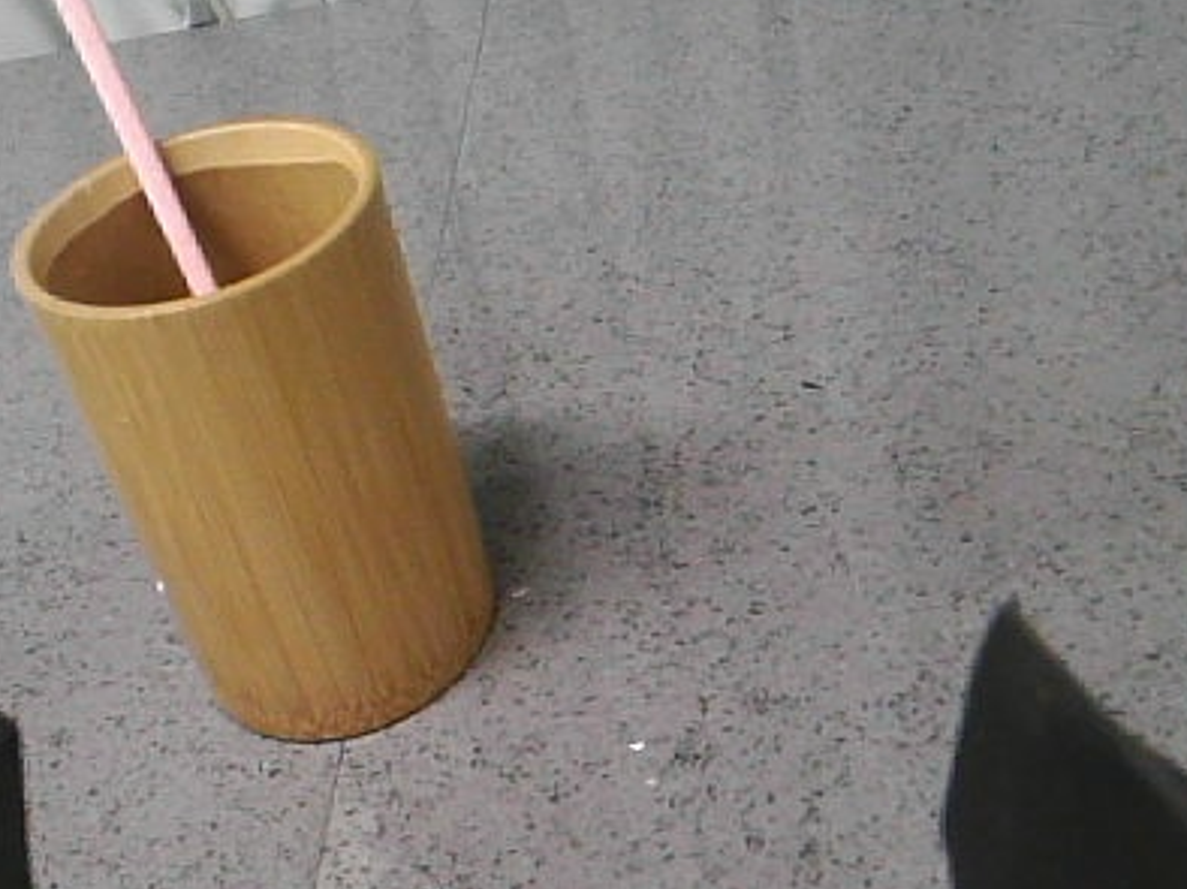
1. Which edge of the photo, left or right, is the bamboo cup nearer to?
Left
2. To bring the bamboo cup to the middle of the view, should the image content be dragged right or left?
Right
